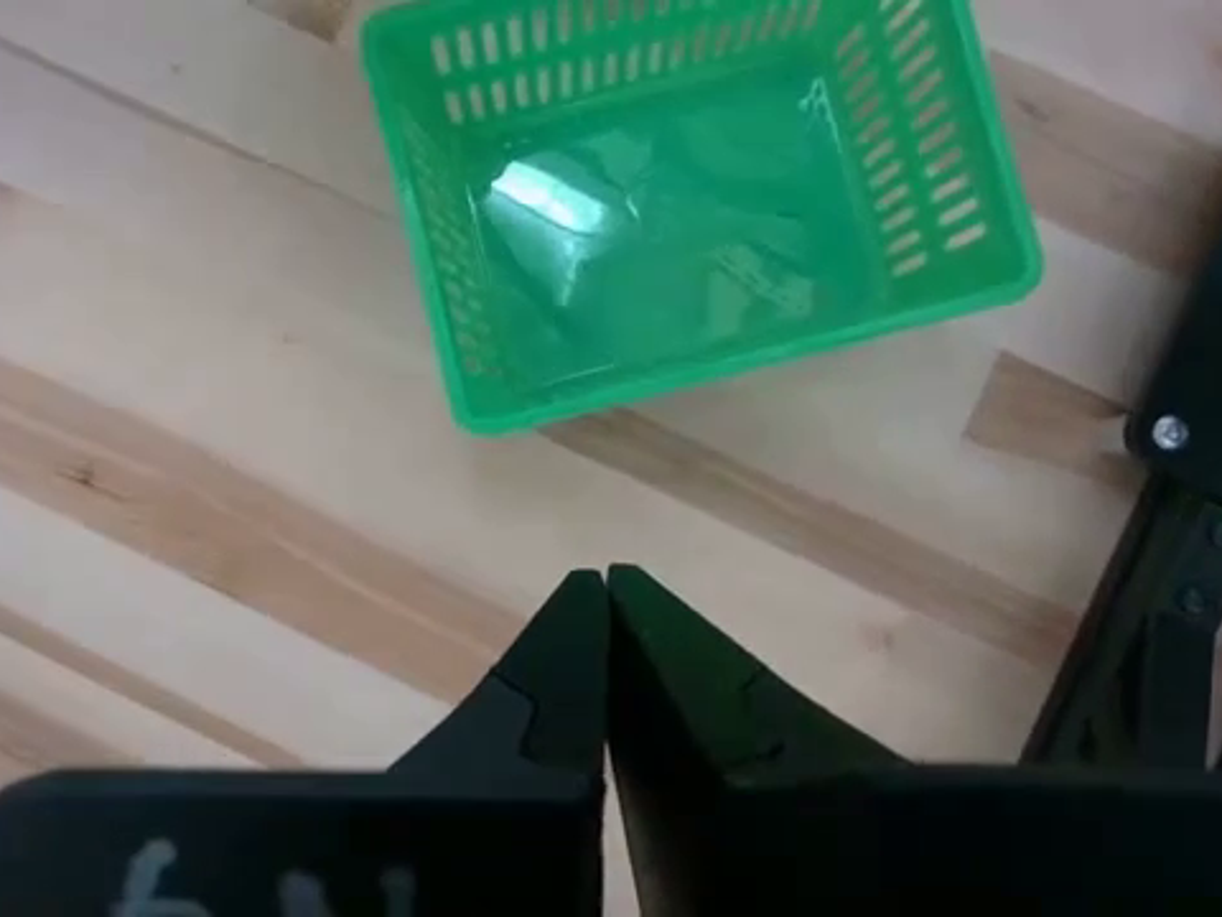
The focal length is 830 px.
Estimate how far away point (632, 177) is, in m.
0.26
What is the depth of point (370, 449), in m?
0.26
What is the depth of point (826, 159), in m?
0.26
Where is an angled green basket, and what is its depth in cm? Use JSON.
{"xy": [711, 199], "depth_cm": 26.2}
